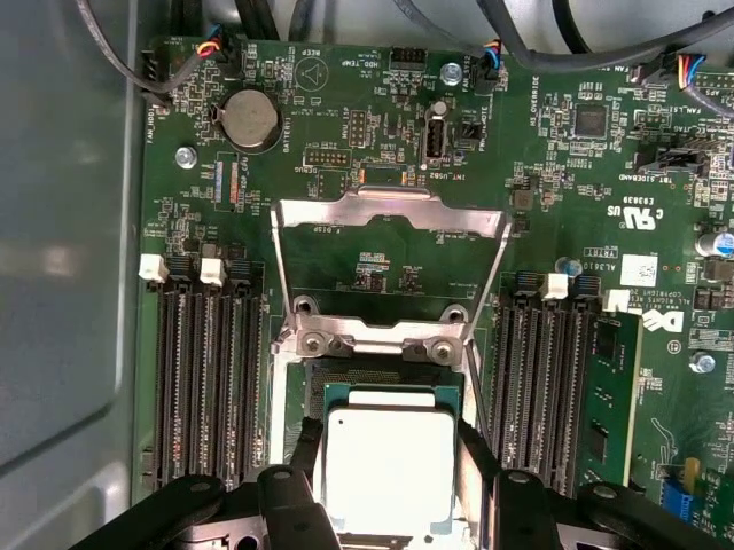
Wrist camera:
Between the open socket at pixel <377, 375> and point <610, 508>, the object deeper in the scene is the open socket at pixel <377, 375>.
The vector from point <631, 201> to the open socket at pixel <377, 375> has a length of 11.2 centimetres.
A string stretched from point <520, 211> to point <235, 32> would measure 13.2 centimetres.
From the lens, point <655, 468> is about 17.1 centimetres away.
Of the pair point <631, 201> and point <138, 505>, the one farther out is point <631, 201>.
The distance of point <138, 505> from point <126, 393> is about 8.4 centimetres.
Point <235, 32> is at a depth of 17.9 centimetres.
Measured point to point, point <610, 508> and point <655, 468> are 9.6 centimetres apart.
